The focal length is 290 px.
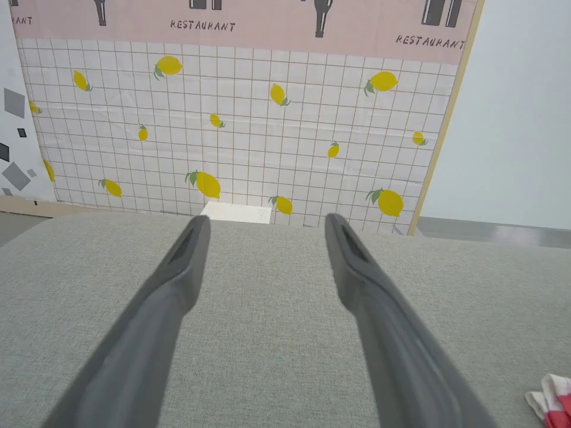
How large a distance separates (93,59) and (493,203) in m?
1.335

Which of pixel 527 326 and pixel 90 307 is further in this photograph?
pixel 527 326

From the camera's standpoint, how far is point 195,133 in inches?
31.69

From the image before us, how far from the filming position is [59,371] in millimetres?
208

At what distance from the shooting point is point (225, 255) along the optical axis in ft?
1.159

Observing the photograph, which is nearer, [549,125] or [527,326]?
[527,326]

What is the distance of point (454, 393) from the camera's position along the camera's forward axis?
0.055 meters

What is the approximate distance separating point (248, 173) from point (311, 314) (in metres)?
0.629

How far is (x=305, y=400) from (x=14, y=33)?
105.8 centimetres

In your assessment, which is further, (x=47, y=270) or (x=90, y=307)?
(x=47, y=270)

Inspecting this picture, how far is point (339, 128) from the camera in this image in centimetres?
79.5

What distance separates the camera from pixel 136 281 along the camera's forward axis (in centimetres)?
30.1

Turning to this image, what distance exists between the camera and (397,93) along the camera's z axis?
754 mm

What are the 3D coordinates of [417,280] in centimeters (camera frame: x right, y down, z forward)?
(14.7, 7.4, 34.9)

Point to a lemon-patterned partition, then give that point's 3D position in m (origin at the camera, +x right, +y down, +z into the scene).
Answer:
(244,119), at (-0.113, -0.258, 0.787)

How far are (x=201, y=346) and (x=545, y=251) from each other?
1.638 ft

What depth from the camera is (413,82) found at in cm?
74.2

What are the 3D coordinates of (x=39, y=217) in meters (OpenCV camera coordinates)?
(-0.859, 0.015, 0.930)
